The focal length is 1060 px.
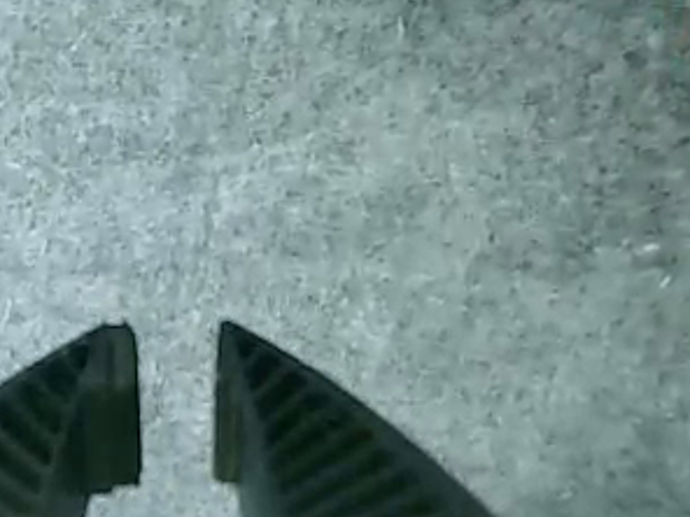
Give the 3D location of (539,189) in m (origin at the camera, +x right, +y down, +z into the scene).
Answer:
(0.037, -0.014, 0.214)

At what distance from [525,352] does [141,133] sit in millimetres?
89

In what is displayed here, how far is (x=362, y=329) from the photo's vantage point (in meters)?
0.217

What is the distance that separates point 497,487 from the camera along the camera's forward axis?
0.754 feet

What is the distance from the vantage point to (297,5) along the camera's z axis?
196 millimetres

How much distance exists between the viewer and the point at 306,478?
10.8 cm

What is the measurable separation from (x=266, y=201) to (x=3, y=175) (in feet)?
0.167

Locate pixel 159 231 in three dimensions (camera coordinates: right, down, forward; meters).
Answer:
(-0.036, -0.005, 0.203)

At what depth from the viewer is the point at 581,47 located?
20.4cm

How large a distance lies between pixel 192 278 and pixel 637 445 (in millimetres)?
98

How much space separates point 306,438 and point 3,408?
0.108 feet

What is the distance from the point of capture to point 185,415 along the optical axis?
0.685 feet

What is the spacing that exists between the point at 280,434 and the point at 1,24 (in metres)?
0.108

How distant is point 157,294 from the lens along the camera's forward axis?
0.669 feet

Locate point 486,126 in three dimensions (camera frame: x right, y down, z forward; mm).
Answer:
(27, -25, 209)

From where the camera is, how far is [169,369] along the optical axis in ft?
0.677

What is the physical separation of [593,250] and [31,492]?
143 millimetres

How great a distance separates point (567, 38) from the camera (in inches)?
8.01
